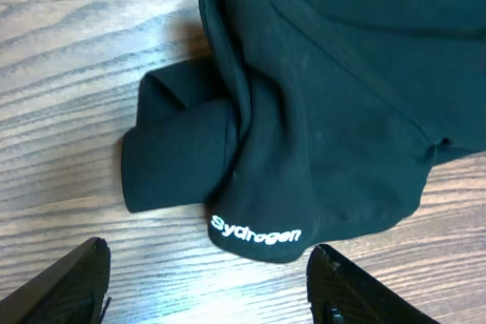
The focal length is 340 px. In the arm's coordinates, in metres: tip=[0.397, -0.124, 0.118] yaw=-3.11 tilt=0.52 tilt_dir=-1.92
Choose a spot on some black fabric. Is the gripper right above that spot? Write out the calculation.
Black fabric: pixel (372, 76)
Spot straight below the gripper: (173, 199)
Offset right in the picture ≈ 0.122 m
Offset up in the picture ≈ 0.074 m
Picture right, in the arm's axes = (cos(yaw), sin(yaw)) = (cos(-3.11), sin(-3.11)) = (-1.000, -0.032)
Picture up, in the arm's axes = (-sin(yaw), cos(yaw)) = (0.032, -1.000)
Move = offset right * picture right + offset up * picture up = 0.122 * (-1.000, -0.032) + 0.074 * (0.032, -1.000) = (-0.120, -0.078) m
Goal = tip + move = (0.397, -0.124) + (-0.120, -0.078) = (0.277, -0.202) m
Length of the move = sqrt((-0.120)^2 + (-0.078)^2) = 0.143 m
Lined up (within 0.02 m)? 0.143 >= 0.02, so no
